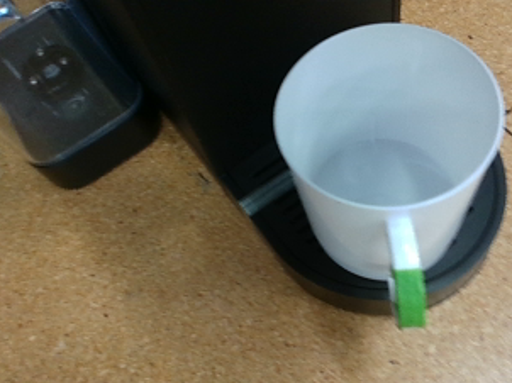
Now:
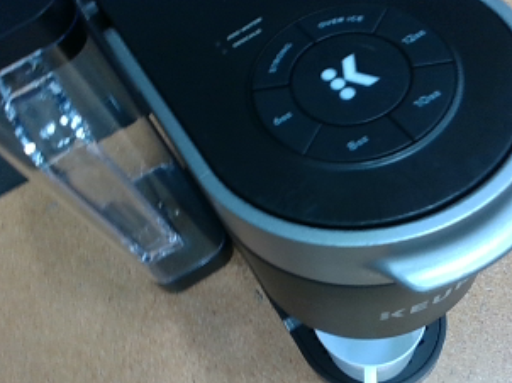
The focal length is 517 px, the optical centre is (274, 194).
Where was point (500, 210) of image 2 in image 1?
out of view
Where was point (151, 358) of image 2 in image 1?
[39, 285]
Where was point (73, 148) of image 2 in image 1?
out of view
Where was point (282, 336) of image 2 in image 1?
[242, 235]
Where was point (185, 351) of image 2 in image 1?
[92, 271]
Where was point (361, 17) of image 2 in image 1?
out of view
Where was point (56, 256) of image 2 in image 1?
out of view
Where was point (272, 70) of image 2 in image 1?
out of view
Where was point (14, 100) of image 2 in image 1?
out of view
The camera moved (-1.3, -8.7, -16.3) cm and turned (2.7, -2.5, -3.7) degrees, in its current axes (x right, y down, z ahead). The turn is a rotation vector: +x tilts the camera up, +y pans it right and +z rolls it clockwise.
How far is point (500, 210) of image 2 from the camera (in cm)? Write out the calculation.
Same point in image 1: out of view, so can't triangulate
Estimated depth: about 14.8 cm
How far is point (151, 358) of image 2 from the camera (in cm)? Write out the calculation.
Same point in image 1: (39, 285)
Lens distortion: small
Without the rotation = (39, 285) rotated by (-2.7, 2.5, 3.7) degrees = (58, 294)
Disparity in x = 58 - 151 = -93 px
Pixels from centre = 58 - 274 = -216 px
Depth = (focal length * move right - pixels from centre * move ahead) / disparity = (517 * (-1.3) - (-216) * (-16.3)) / (-93) = (-672.1 - 3520.8) / (-93) = -4192.9 / (-93) = 45.1 cm
